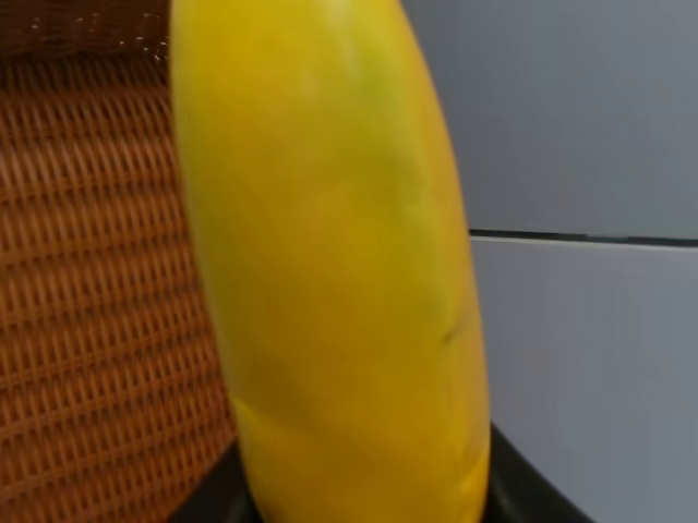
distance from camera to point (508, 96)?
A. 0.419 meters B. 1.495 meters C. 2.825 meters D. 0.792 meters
A.

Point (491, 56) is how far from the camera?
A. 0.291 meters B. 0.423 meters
B.

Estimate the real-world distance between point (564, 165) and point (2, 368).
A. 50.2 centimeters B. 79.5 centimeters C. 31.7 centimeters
C.

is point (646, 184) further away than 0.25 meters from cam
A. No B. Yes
B.

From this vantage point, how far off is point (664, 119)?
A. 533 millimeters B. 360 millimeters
B.

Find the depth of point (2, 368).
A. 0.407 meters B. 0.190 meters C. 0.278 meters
C.

